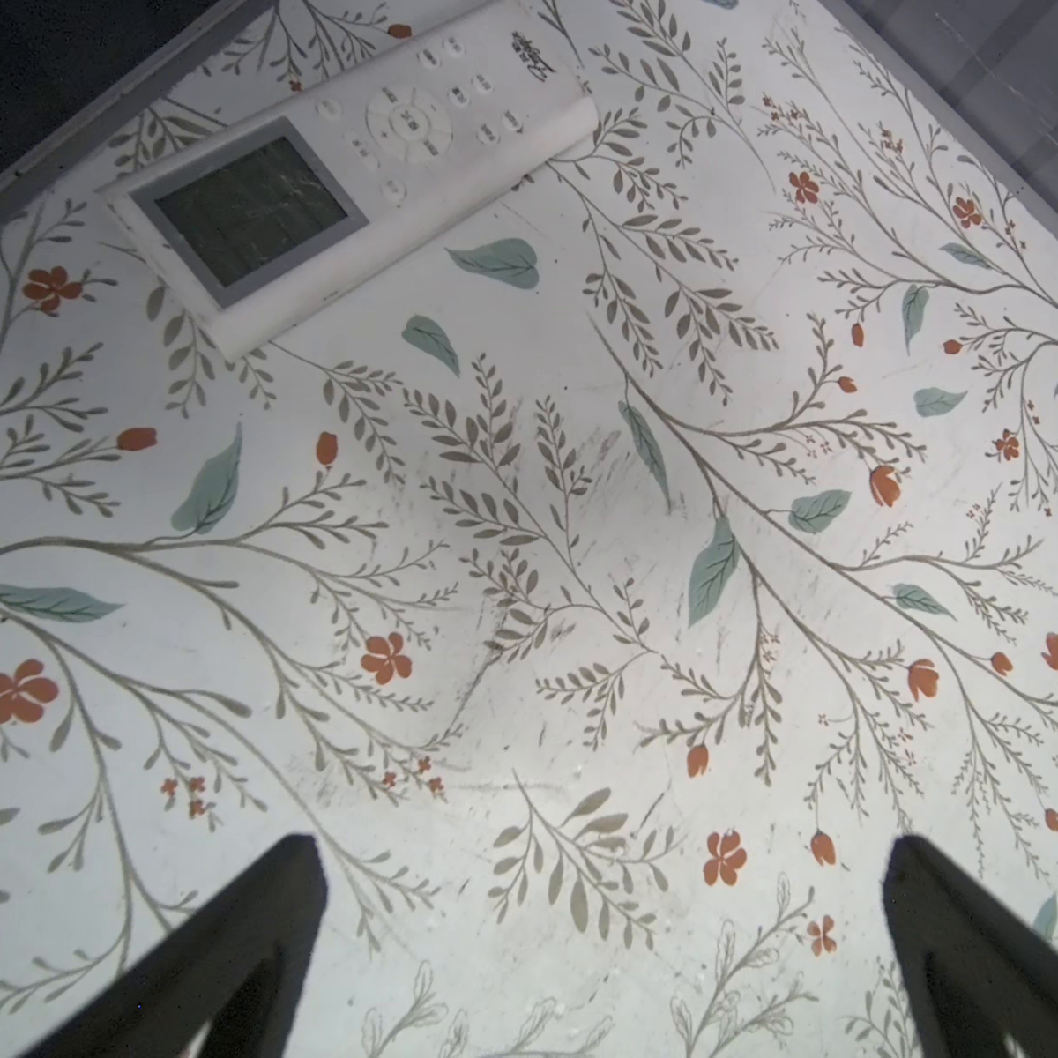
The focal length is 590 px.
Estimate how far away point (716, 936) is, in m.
0.20
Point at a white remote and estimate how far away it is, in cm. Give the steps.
Position in the image: (286, 207)
Edge pixels: (160, 275), (574, 75)
Apparent size = √((574 − 160)² + (275 − 75)²) = 460 px
True size ≈ 15.1 cm
Distance = focal length × true size / apparent size = 590 × 15.1 / 460 = 19.4 cm
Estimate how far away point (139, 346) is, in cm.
17.6
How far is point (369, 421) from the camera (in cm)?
19.1
